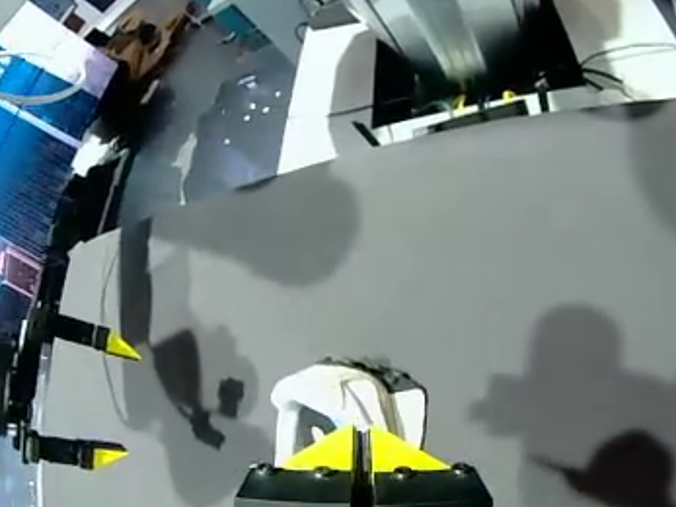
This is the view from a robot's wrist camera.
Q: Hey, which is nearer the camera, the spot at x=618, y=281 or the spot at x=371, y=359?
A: the spot at x=618, y=281
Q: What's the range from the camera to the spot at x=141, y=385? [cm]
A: about 53.3 cm
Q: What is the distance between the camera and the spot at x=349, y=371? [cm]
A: about 29.4 cm
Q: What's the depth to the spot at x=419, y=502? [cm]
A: about 8.1 cm
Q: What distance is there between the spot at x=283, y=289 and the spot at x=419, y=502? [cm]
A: about 37.2 cm
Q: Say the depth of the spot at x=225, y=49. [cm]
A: about 248.9 cm
